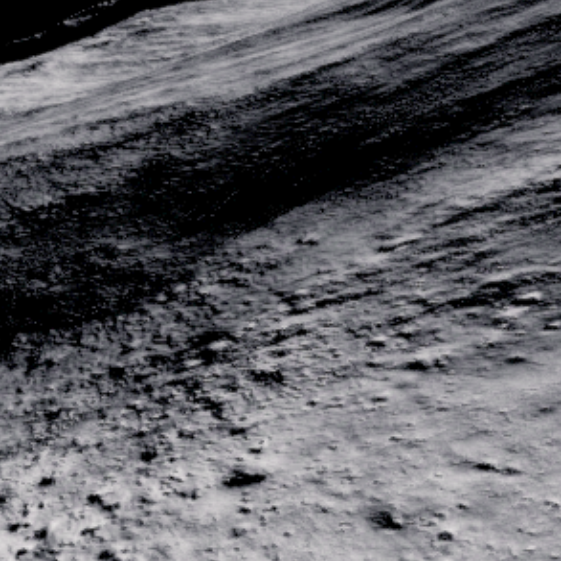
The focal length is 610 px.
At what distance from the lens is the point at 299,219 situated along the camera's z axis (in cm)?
4002

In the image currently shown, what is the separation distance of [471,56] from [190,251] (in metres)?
28.9

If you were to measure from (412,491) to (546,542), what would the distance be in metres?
2.99

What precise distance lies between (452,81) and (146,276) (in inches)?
1091

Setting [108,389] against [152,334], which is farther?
[152,334]

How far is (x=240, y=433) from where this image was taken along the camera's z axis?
1758 centimetres

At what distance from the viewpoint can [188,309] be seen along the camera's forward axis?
114 feet

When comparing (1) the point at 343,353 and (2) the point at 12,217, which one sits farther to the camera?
(2) the point at 12,217

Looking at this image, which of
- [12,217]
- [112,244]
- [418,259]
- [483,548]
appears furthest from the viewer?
[12,217]

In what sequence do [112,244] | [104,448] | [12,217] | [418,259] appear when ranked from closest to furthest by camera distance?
[104,448] < [418,259] < [112,244] < [12,217]

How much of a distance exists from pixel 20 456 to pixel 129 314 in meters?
14.3

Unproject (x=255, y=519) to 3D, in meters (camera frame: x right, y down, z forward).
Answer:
(-0.54, 5.22, 12.84)

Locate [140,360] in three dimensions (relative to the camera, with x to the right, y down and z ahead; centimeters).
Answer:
(-696, 414, 3053)

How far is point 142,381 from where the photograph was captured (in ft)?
90.0

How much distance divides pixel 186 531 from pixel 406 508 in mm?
5485

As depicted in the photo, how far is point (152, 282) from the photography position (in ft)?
140

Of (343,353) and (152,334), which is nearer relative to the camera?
(343,353)

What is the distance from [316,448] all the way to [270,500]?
74.5 inches

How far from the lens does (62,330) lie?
41.5m

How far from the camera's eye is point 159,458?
61.2 feet

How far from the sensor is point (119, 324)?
3796cm

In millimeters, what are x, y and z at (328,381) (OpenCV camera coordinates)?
(1443, 3110, 18123)

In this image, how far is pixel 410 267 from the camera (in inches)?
950
